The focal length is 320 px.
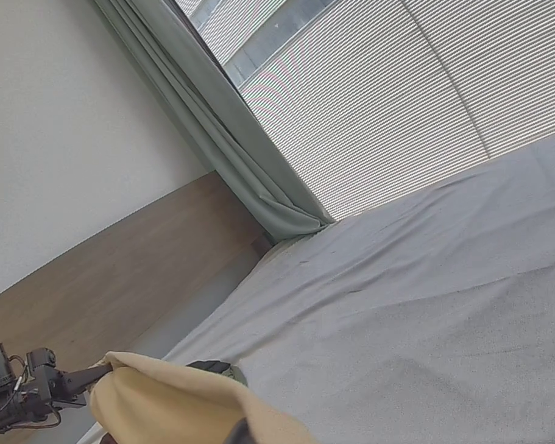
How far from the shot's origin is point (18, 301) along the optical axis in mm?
770

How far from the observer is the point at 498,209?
0.609 meters

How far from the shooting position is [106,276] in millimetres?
993

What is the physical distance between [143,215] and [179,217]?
6.16 inches

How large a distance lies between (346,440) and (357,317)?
26.7 centimetres

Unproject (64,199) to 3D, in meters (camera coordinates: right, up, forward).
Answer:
(-0.787, 0.097, 1.031)

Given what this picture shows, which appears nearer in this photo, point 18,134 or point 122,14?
point 18,134

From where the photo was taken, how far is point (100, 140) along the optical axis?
47.96 inches

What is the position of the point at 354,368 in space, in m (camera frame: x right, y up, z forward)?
(0.118, -0.220, 0.441)

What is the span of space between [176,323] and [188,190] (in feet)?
1.916

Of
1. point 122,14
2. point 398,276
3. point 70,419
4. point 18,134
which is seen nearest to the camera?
point 398,276

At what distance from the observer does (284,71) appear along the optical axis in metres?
1.272

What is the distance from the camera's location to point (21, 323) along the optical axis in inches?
29.54

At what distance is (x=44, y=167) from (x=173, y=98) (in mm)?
649

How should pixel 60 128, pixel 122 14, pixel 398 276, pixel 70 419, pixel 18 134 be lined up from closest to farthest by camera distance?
pixel 398 276, pixel 70 419, pixel 18 134, pixel 60 128, pixel 122 14

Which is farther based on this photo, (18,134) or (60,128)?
(60,128)

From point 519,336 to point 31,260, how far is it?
1.246 metres

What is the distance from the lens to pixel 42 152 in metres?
1.026

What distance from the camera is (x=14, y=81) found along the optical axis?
1009 mm

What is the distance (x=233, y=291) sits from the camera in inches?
52.20

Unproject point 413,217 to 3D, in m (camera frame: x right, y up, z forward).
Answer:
(0.390, 0.017, 0.866)

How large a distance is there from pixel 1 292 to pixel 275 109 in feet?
4.116
